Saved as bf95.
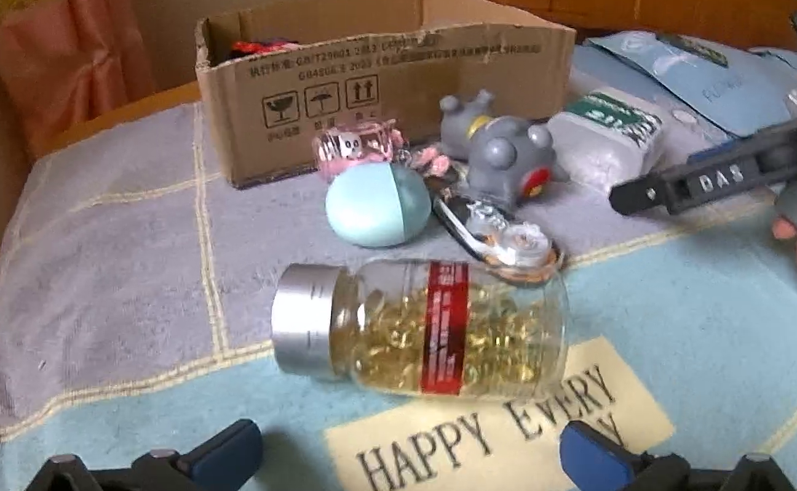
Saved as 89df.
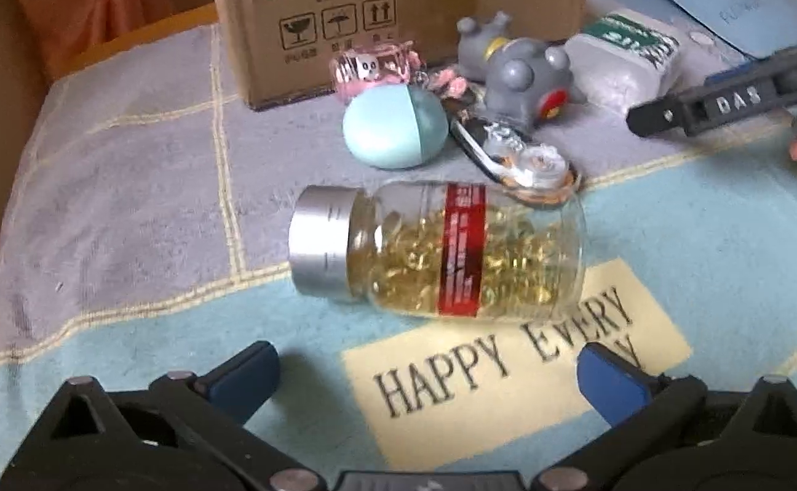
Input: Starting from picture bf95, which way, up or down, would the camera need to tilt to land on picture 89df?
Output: Down
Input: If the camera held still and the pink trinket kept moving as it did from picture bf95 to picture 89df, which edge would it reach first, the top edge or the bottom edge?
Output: The top edge
